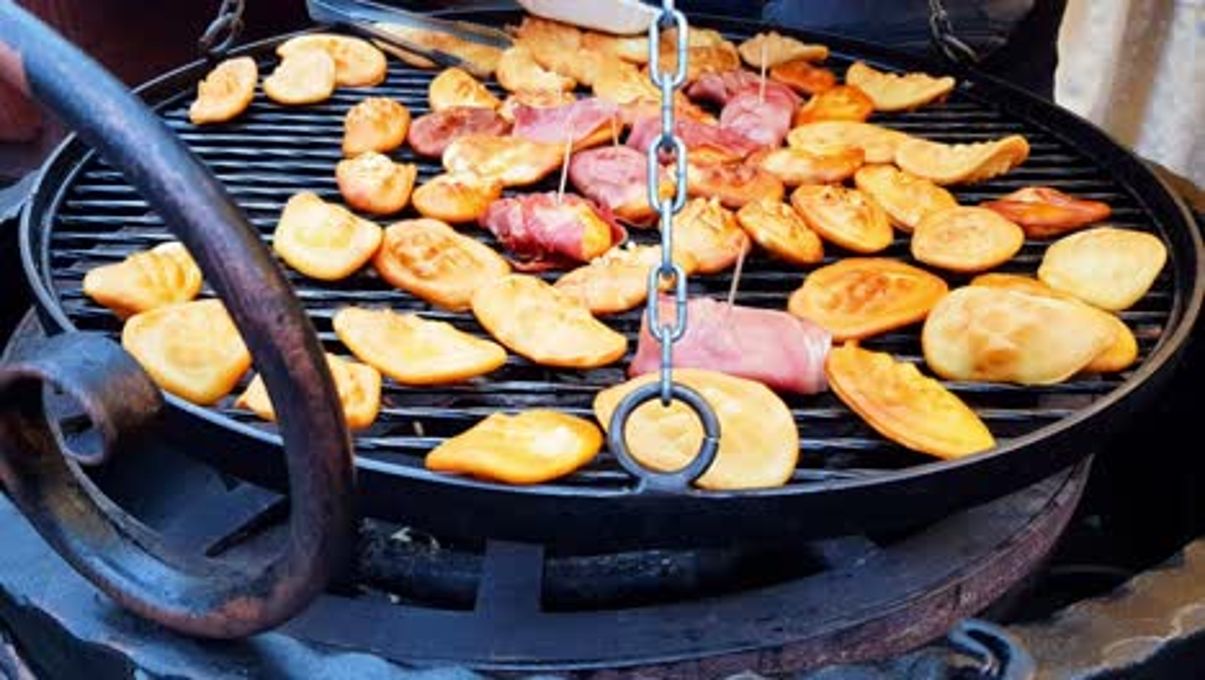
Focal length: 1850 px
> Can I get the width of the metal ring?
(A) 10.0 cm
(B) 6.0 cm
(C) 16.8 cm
B
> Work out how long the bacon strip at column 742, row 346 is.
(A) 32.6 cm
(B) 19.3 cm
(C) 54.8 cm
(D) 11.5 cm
D
